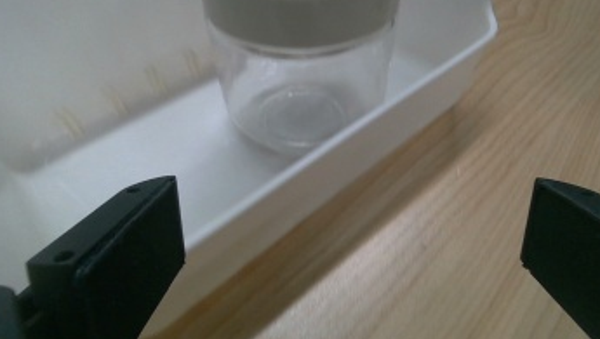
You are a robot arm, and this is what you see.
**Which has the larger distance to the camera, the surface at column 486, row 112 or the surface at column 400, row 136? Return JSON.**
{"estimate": "surface at column 486, row 112"}

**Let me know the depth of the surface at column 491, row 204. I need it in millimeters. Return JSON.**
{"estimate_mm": 173}

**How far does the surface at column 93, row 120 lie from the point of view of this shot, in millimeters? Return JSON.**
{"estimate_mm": 205}

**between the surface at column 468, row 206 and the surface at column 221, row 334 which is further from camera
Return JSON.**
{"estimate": "surface at column 468, row 206"}

